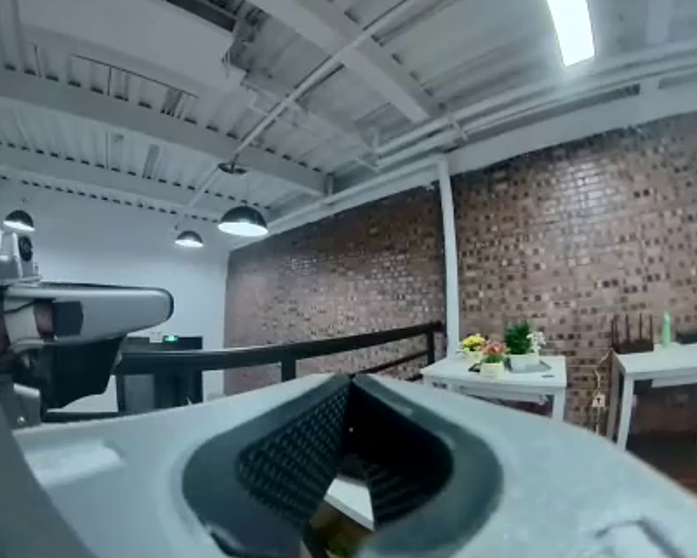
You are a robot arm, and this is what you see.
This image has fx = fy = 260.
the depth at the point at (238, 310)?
5.29 metres
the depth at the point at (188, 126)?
2.12 metres
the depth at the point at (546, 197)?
1.70 metres
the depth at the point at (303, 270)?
3.81 metres
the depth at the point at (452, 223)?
2.14 metres
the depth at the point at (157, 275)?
4.68 metres
